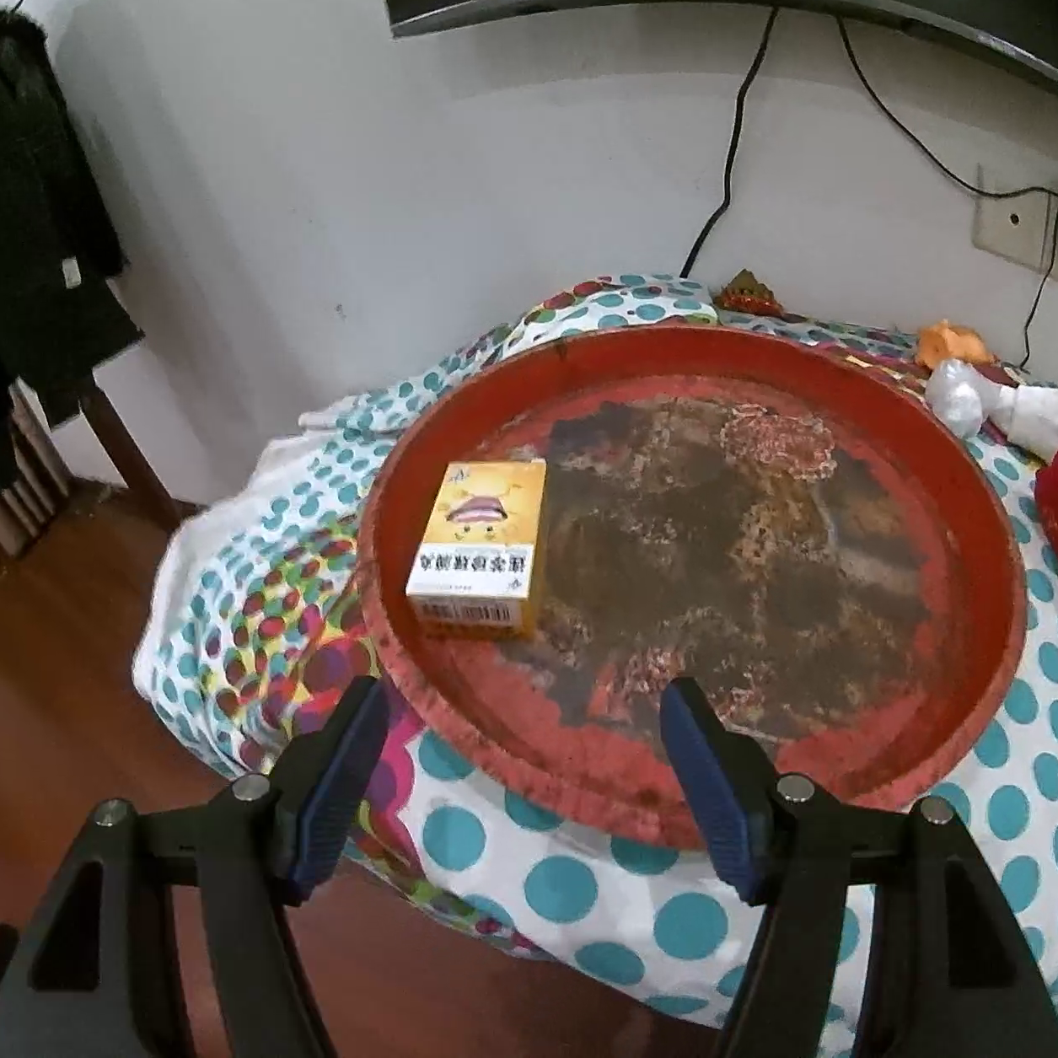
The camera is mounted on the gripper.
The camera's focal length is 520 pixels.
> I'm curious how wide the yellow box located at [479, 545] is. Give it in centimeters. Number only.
5.2
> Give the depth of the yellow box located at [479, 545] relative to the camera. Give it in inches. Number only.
8.5
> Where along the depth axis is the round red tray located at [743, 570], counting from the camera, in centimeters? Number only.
22.6
